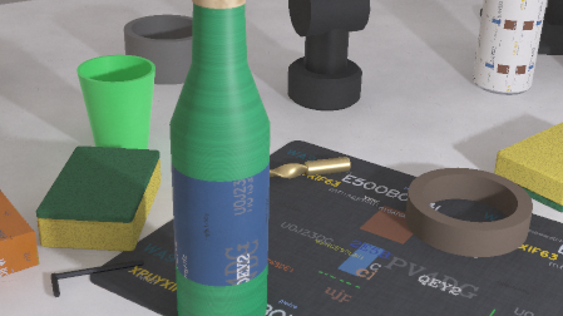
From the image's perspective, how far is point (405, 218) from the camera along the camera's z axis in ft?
2.223

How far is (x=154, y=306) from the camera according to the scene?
0.571 metres

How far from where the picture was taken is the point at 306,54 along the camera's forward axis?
86.2 cm

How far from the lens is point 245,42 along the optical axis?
0.479 metres

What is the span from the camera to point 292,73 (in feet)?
2.839

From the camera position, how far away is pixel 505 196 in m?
0.682

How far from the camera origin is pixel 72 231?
2.038 feet

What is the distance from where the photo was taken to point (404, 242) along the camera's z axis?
64.7 cm

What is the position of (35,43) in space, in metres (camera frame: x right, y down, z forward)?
(-0.289, -0.135, 1.011)

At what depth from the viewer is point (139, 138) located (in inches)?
29.85

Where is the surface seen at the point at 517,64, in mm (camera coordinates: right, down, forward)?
(254, -101, 893)
